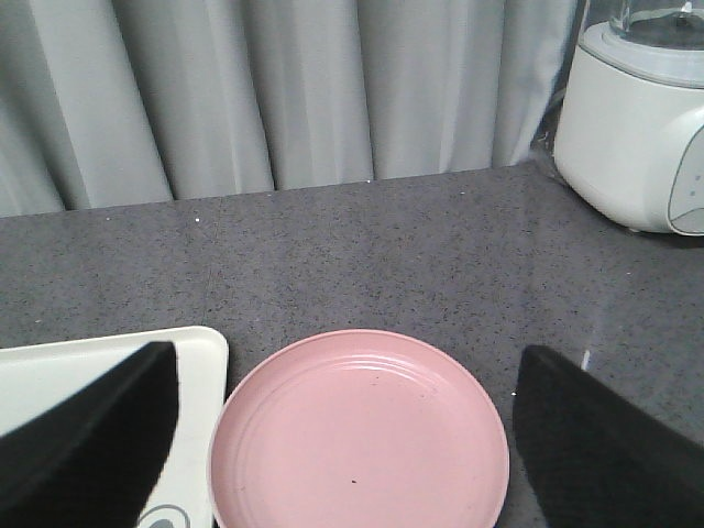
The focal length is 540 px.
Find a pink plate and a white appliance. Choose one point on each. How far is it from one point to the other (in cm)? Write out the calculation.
Pink plate: pixel (358, 428), depth: about 40.1 cm
White appliance: pixel (629, 140), depth: about 52.1 cm
Difference across the image: about 35.0 cm
Depth difference = 52.1 - 40.1 = 12.0 cm
Distance = sqrt(difference across the image^2 + depth difference^2) = sqrt(35.0^2 + 12.0^2) = 37.0 cm
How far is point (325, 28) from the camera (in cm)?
59.3
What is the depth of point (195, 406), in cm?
42.4
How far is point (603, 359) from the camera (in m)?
0.449
